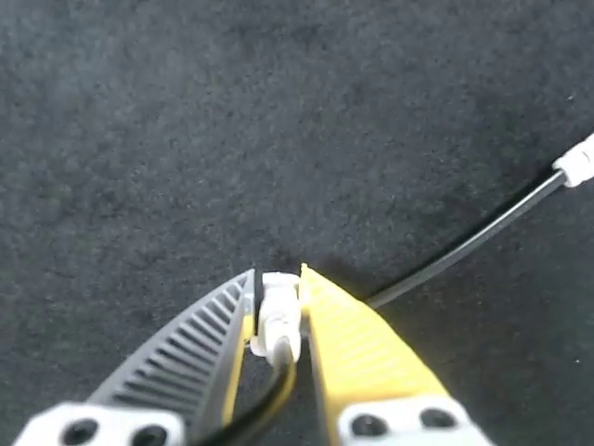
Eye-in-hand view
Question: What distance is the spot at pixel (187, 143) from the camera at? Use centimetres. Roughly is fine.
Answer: Approximately 12 cm.

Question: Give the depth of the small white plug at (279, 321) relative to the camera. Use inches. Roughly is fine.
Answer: Approximately 4 in.

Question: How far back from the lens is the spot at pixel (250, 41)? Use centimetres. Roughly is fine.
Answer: Somewhere near 12 cm.

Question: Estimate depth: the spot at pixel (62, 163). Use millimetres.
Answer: 124 mm or so.

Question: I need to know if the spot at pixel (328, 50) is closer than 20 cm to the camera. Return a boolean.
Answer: true

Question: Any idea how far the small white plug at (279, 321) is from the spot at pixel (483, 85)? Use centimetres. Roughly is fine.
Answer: roughly 9 cm

